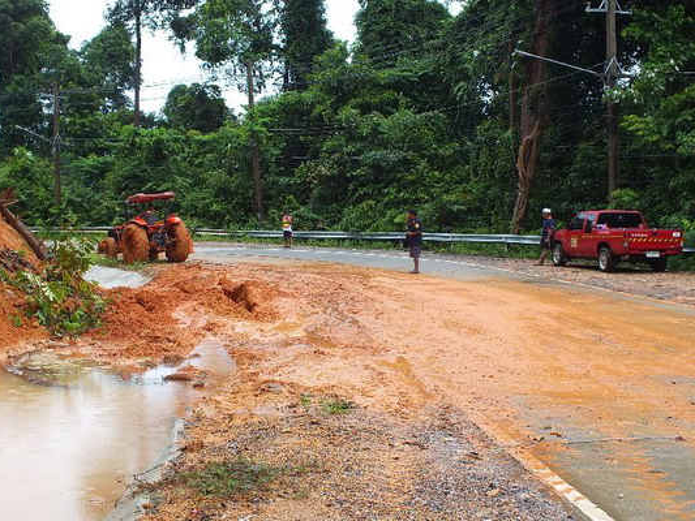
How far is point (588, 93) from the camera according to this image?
3523 cm

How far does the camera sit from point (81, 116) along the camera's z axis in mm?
61492

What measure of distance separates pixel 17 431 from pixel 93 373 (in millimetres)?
2937

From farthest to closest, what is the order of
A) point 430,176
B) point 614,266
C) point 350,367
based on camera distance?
1. point 430,176
2. point 614,266
3. point 350,367

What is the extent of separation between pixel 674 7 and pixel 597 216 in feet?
30.6

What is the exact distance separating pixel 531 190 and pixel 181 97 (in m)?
33.1

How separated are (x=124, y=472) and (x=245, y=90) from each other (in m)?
52.7

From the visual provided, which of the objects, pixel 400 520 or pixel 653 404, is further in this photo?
pixel 653 404

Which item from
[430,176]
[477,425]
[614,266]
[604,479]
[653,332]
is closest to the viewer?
[604,479]

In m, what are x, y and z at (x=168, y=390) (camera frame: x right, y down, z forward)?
(-2.16, 1.57, 10.00)

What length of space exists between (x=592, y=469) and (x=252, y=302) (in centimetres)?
1089

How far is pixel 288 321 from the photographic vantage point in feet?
48.9

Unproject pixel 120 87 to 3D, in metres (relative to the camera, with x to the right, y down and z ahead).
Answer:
(-18.17, -13.84, 66.33)

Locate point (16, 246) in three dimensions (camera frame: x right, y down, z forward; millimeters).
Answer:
(-6488, -268, 16196)

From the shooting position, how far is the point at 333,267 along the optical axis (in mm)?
25106

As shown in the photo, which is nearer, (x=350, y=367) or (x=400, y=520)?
(x=400, y=520)

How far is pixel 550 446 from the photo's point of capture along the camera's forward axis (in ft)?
23.4

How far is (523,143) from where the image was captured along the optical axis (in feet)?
112

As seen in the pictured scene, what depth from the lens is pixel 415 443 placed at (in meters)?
7.17

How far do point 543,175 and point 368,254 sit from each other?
9.29m

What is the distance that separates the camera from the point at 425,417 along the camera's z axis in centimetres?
818

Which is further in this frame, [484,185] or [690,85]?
[484,185]

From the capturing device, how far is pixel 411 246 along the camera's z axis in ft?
75.1
